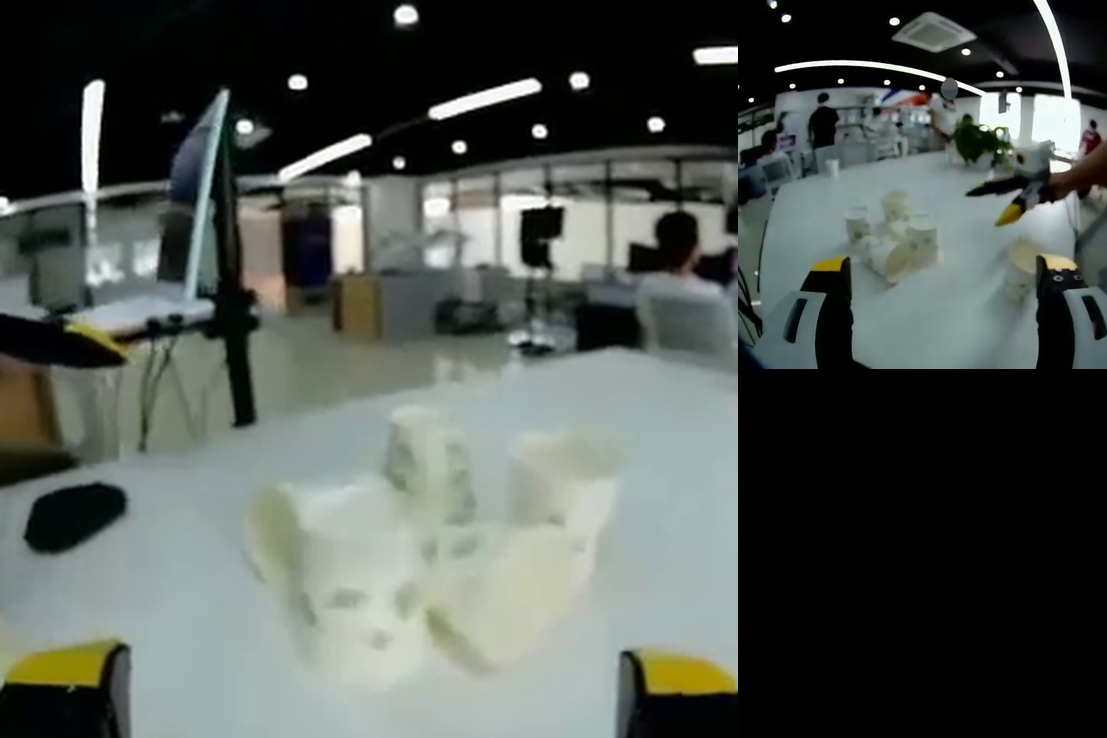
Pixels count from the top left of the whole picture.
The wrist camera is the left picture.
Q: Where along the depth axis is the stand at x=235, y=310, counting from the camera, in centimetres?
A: 67.4 cm
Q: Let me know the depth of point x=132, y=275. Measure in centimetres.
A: 533.8 cm
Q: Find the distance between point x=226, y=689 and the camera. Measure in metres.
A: 0.192 m
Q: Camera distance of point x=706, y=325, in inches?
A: 67.6 in
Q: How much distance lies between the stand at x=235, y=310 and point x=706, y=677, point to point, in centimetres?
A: 67.1 cm
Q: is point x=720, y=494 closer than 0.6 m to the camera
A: Yes
